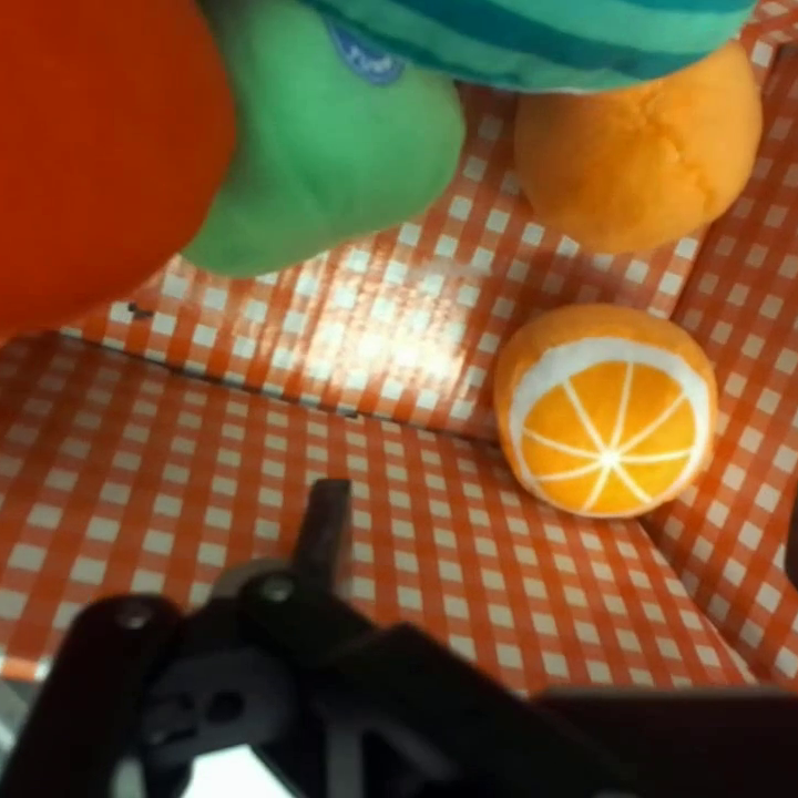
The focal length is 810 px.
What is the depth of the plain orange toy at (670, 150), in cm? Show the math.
Actual size: about 5.5 cm
Opposite edges: (522, 190), (762, 126)
Size in the image = sqrt((762 - 522)^2 + (190 - 126)^2) = 248 px
Distance from the camera = focal length * actual size / size in the image = 810 * 5.5 / 248 = 18.0 cm
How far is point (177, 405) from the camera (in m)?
0.20
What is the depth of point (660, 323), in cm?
20.0
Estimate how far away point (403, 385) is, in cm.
23.2
